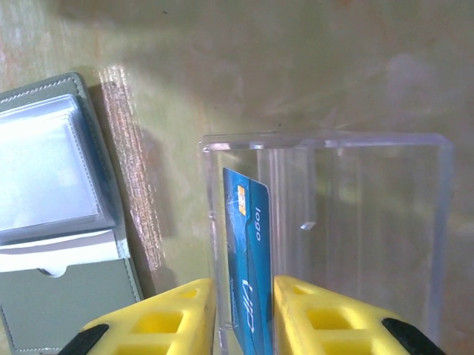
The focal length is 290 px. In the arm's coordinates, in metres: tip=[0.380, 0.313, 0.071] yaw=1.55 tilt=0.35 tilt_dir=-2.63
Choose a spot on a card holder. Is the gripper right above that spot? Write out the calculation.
Card holder: pixel (55, 222)
Going straight down, the gripper lands at: (247, 281)
Error right in the picture ≈ -0.113 m
Error up in the picture ≈ 0.007 m
Picture right, in the arm's axes = (cos(yaw), sin(yaw)) = (cos(1.55), sin(1.55)) = (0.021, 1.000)
Picture up, in the arm's axes = (-sin(yaw), cos(yaw)) = (-1.000, 0.021)
Move = error right * picture right + error up * picture up = -0.113 * (0.021, 1.000) + 0.007 * (-1.000, 0.021) = (-0.009, -0.113) m
Target = tip + move = (0.380, 0.313) + (-0.009, -0.113) = (0.371, 0.200) m
Distance to move = sqrt((-0.009)^2 + (-0.113)^2) = 0.113 m
Lined up (within 0.02 m)? 0.113 >= 0.02, so no
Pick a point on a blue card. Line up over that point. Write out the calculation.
Blue card: pixel (248, 244)
Going straight down, the gripper lands at: (247, 281)
Error right in the picture ≈ 0.001 m
Error up in the picture ≈ 0.013 m
Picture right, in the arm's axes = (cos(yaw), sin(yaw)) = (cos(1.55), sin(1.55)) = (0.021, 1.000)
Picture up, in the arm's axes = (-sin(yaw), cos(yaw)) = (-1.000, 0.021)
Move = error right * picture right + error up * picture up = 0.001 * (0.021, 1.000) + 0.013 * (-1.000, 0.021) = (-0.013, 0.001) m
Target = tip + move = (0.380, 0.313) + (-0.013, 0.001) = (0.367, 0.314) m
Distance to move = sqrt((-0.013)^2 + 0.001^2) = 0.013 m
Lined up already (within 0.02 m)? 0.013 < 0.02, so yes
